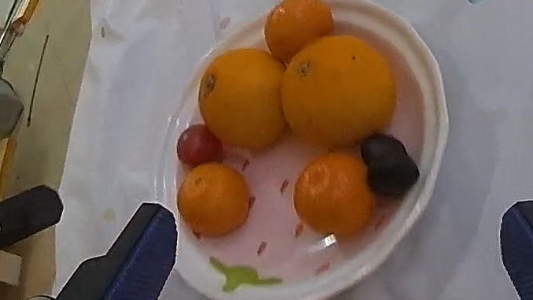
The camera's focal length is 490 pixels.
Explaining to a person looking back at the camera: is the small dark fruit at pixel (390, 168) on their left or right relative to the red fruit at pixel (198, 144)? left
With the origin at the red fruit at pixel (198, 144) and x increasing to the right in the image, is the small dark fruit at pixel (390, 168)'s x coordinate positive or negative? positive
